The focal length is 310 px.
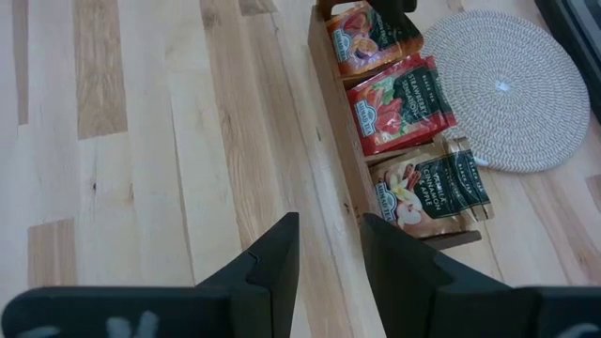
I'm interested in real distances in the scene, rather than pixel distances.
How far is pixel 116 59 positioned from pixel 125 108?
0.191 feet

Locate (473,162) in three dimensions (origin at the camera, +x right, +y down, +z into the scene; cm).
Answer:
(13.3, -0.7, 23.5)

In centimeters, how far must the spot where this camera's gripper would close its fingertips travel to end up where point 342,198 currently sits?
18.2

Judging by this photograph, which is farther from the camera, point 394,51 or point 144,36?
point 144,36

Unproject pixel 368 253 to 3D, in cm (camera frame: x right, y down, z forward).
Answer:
(2.1, 2.6, 9.7)

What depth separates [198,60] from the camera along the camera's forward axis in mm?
320

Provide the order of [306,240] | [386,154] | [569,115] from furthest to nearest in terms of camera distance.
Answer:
[569,115] → [306,240] → [386,154]

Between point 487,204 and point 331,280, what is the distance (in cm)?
13.9

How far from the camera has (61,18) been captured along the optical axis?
323 mm

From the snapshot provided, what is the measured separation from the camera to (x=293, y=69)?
324 millimetres

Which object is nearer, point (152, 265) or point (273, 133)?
point (152, 265)

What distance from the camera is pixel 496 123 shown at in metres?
0.314

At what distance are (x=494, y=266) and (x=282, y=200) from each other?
20.6 centimetres

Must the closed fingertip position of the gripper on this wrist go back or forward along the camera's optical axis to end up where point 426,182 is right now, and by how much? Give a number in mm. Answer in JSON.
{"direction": "forward", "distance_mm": 120}

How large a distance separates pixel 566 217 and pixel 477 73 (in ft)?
0.559

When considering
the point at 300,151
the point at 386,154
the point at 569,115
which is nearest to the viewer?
the point at 386,154

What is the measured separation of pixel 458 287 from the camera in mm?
58

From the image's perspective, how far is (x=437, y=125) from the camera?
0.235 m

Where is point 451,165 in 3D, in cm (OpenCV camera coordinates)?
(11.5, -0.4, 23.3)

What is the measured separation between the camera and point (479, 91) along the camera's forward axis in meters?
0.324

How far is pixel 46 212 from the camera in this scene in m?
0.267

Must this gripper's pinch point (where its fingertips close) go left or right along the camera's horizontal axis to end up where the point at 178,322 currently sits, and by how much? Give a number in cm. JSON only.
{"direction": "left", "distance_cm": 2.5}

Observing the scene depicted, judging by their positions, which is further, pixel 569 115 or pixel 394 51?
pixel 569 115

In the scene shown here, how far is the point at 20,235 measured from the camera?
0.855ft

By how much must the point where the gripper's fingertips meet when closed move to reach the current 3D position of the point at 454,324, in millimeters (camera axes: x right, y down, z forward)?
(16, 8, -56)

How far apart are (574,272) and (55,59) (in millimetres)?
550

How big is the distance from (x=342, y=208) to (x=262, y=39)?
20.2 cm
